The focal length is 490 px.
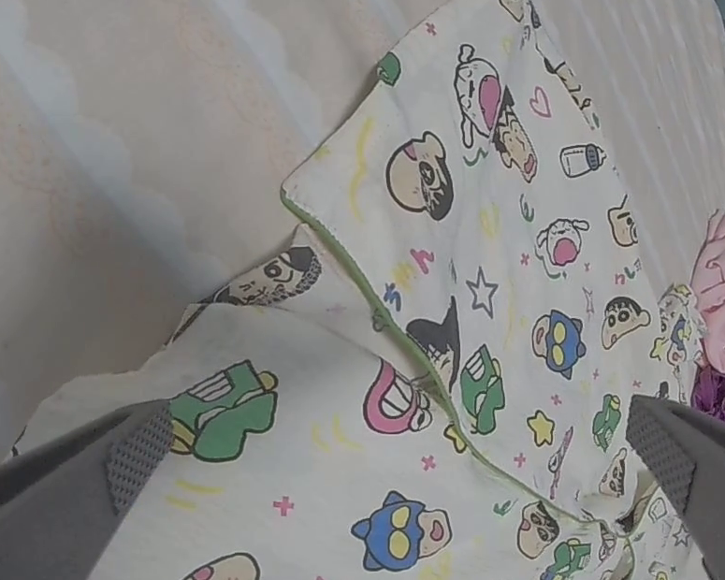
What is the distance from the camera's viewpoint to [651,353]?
0.403 metres

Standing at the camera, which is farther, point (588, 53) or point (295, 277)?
point (588, 53)

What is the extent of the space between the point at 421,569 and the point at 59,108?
25.4 cm

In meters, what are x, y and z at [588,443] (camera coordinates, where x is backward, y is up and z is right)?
(-0.352, -0.124, 0.169)

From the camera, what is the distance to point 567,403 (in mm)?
312

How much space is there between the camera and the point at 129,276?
152mm

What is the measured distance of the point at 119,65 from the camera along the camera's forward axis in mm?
143

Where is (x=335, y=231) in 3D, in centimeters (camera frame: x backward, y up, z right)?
(-18.8, 2.2, -1.1)

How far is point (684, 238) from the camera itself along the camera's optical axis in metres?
0.520

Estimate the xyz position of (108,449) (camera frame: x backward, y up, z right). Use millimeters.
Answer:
(-84, -30, -45)

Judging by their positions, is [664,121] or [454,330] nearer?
[454,330]

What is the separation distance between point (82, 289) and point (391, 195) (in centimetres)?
11.7

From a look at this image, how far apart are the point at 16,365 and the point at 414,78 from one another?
7.81 inches

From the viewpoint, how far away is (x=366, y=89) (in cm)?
20.8

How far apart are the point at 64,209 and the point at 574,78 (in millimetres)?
335

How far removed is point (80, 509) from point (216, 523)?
104mm

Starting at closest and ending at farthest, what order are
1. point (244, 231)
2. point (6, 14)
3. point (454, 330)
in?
point (6, 14) < point (244, 231) < point (454, 330)

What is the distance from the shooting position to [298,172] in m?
0.186

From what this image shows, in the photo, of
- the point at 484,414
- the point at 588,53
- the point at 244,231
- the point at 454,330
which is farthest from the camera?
the point at 588,53

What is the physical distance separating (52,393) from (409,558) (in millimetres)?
176

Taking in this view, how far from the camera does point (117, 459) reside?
3.41 inches

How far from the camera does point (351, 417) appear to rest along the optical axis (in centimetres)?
20.2
